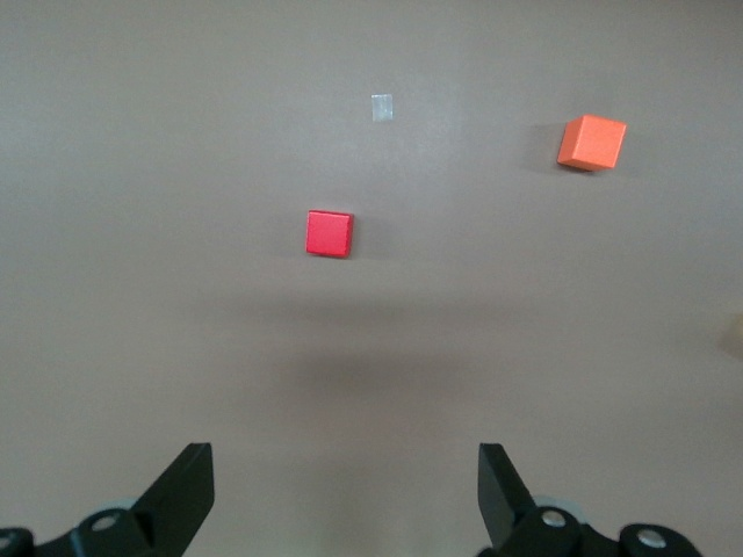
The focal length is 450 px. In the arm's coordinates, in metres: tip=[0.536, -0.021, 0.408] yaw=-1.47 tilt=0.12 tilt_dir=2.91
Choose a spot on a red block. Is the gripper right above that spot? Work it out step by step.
Red block: at (329, 229)
Going straight down, the gripper lands at: (379, 266)
Gap right in the image ≈ -0.055 m
Gap up in the image ≈ 0.053 m
Image right, in the arm's axes = (cos(yaw), sin(yaw)) = (cos(-1.47), sin(-1.47)) = (0.101, -0.995)
Image up, in the arm's axes = (-sin(yaw), cos(yaw)) = (0.995, 0.101)
Move = gap right × image right + gap up × image up = -0.055 × (0.101, -0.995) + 0.053 × (0.995, 0.101) = (0.047, 0.060) m
Target = tip + move = (0.536, -0.021) + (0.047, 0.060) = (0.583, 0.039) m
Distance to move = √(0.047² + 0.060²) = 0.076 m
Lined up (within 0.02 m)? 0.076 ≥ 0.02, so no
